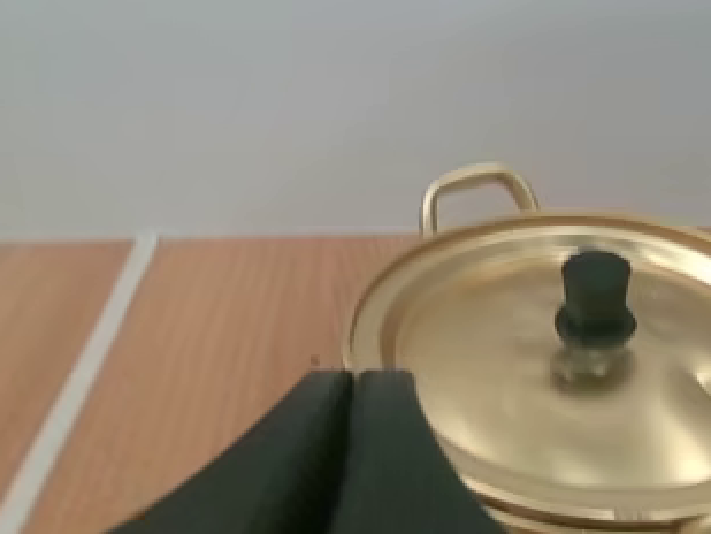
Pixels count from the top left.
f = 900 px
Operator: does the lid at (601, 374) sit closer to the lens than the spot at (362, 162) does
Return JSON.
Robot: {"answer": true}
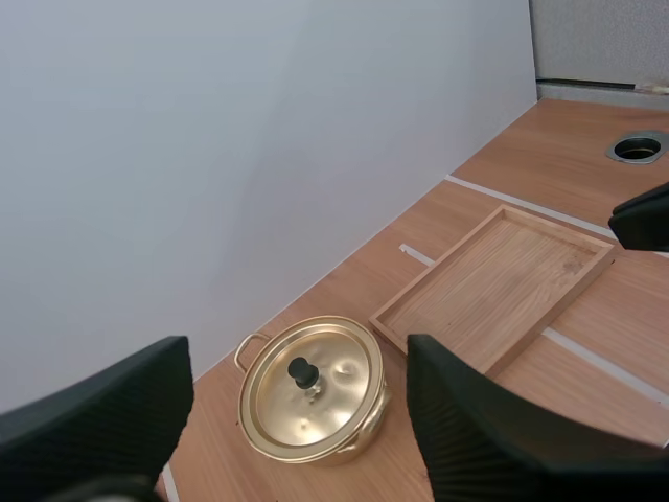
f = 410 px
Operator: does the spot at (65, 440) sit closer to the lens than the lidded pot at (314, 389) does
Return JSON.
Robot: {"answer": true}
